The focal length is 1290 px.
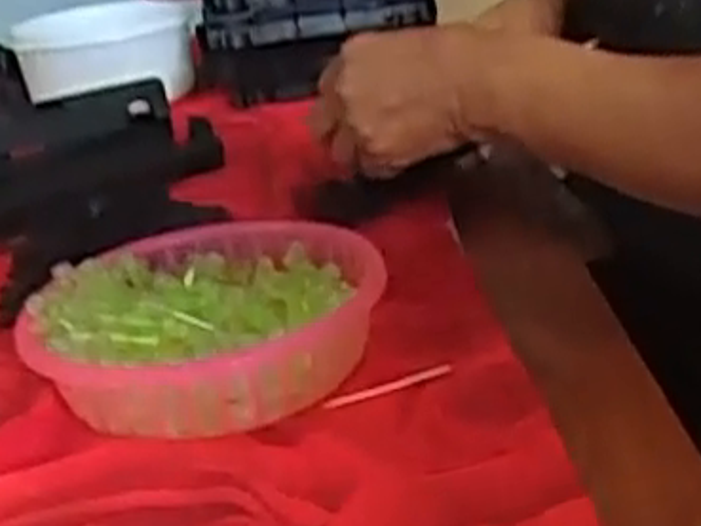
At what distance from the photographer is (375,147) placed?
2.376 ft

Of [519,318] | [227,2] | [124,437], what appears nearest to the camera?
[124,437]

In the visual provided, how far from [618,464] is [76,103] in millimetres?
638

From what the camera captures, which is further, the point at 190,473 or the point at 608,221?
the point at 608,221

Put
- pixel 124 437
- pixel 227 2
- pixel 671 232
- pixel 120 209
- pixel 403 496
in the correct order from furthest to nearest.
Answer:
pixel 227 2, pixel 120 209, pixel 671 232, pixel 124 437, pixel 403 496

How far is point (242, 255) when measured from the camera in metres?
0.690

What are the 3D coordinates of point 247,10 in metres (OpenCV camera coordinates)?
(-0.084, -0.209, 1.092)

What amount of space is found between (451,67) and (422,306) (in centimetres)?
12.6

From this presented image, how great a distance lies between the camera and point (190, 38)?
111.2cm

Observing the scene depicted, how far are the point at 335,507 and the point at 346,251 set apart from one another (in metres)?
0.182

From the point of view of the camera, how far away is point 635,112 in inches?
23.49

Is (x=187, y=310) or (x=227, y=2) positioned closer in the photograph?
(x=187, y=310)

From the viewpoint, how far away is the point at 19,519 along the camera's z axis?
544mm

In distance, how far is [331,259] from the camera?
2.162 ft

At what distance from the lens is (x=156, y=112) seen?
1.004 meters

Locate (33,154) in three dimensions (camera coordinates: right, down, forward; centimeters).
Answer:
(-22.7, -7.8, 96.4)

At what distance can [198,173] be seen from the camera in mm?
950

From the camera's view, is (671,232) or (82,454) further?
(671,232)

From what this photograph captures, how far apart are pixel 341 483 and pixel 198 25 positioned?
665mm

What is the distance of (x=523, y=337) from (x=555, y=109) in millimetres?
117

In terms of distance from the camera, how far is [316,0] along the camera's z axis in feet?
3.615

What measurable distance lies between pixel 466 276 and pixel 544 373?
0.400ft

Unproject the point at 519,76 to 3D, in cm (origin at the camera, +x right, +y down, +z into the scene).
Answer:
(8.6, -9.5, 65.6)
